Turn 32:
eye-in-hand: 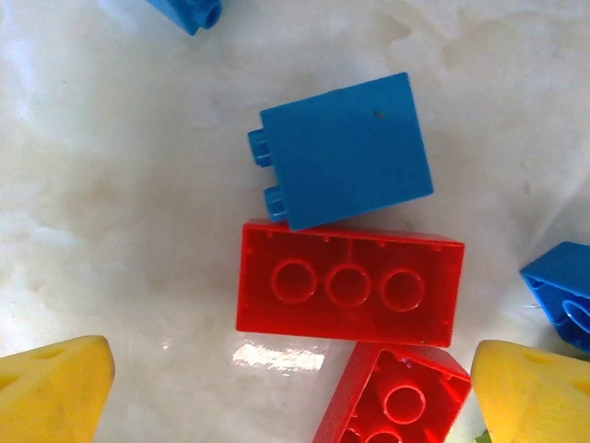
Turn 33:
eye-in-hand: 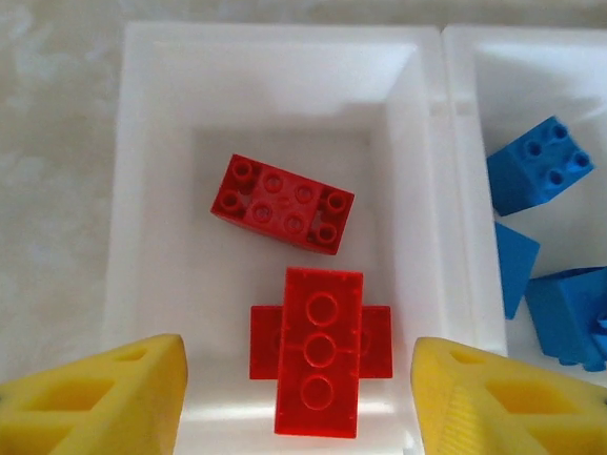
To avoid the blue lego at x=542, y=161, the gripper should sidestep left.
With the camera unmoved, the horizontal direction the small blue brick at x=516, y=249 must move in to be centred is left.
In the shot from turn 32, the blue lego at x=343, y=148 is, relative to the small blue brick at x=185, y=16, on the right.
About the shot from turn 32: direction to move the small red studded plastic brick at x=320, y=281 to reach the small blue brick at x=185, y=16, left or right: left
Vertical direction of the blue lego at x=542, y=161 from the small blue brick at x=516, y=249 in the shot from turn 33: up
